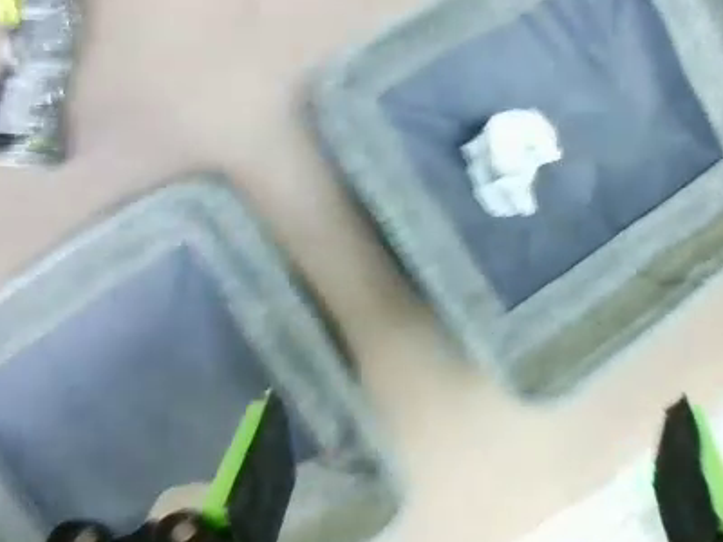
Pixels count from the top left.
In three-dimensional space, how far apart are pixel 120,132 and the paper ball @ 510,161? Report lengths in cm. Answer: About 22.6 cm, straight-line.
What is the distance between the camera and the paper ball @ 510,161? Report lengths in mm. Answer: Somewhere near 344 mm.
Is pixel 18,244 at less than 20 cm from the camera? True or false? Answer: false
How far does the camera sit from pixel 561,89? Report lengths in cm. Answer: About 39.4 cm from the camera.
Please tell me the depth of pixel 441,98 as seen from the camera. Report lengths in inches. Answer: It's about 15.1 in away.
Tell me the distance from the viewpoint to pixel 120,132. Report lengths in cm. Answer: 36.6 cm from the camera.
